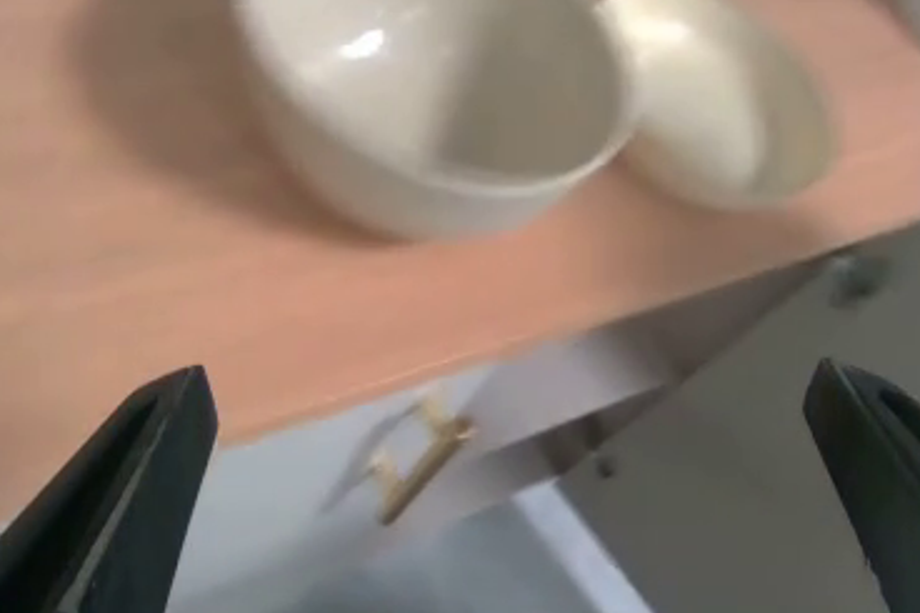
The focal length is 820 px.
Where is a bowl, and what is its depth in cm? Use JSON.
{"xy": [438, 68], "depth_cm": 35.5}
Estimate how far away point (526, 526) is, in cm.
114.6
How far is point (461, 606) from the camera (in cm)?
107.2
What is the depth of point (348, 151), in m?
0.265
